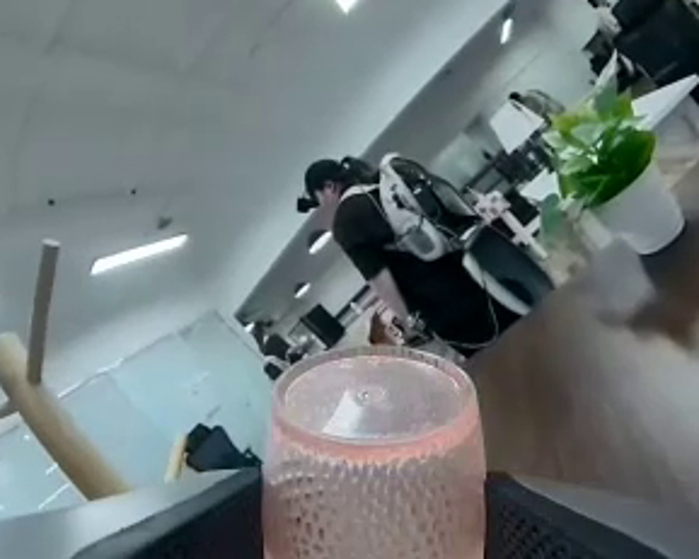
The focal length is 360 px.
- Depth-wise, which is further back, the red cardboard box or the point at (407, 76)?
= no red cardboard box visible
